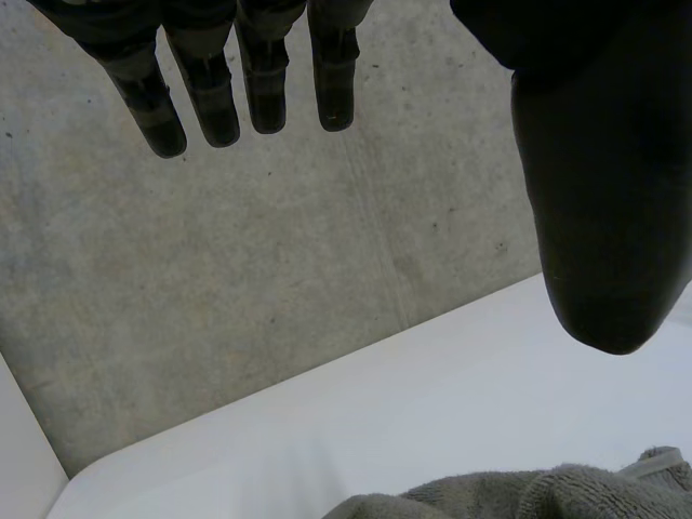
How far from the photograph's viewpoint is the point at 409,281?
72.8 centimetres

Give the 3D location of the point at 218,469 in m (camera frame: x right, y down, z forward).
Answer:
(-0.154, 0.248, 0.506)

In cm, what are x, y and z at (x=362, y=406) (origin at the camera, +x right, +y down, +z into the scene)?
(2.0, 18.4, 54.4)

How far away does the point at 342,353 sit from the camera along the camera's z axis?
28.08 inches

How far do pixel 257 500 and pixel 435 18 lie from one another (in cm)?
72.1

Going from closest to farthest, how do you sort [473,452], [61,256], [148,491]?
[473,452], [148,491], [61,256]

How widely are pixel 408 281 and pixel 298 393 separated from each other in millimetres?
258

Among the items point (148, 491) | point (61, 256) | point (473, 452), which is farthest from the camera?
point (61, 256)

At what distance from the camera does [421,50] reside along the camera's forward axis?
0.679 metres

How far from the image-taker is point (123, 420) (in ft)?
2.102

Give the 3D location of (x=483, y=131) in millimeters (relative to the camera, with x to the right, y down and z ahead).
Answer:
(235, -226, 725)

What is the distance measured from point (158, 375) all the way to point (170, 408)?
56 mm

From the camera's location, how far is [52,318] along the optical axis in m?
0.600

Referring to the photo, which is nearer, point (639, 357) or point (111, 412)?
point (639, 357)

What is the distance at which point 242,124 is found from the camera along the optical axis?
24.67 inches

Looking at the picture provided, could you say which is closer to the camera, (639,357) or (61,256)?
(639,357)

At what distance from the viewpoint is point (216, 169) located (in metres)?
0.627

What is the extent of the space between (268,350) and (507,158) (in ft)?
1.725

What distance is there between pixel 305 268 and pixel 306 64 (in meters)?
0.312

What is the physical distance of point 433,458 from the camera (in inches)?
16.08

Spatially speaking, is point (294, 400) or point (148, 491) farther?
point (294, 400)

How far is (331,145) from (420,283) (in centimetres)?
27.6

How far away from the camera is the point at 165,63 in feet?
1.932
